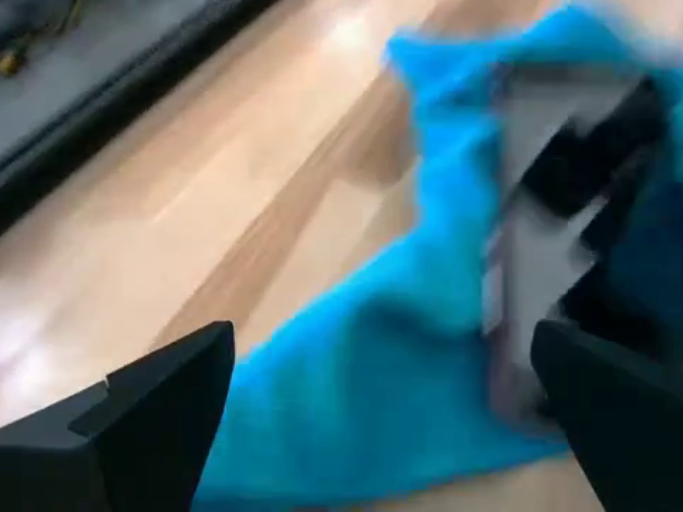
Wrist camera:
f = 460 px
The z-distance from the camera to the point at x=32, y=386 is 16.6 cm.
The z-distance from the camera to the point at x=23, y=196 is 22.0 cm.
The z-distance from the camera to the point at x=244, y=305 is 18.0 cm.
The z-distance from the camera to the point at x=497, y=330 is 14.9 cm.
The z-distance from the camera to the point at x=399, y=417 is 14.0 cm.
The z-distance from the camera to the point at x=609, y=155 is 15.8 cm.
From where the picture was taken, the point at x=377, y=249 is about 19.1 cm away.
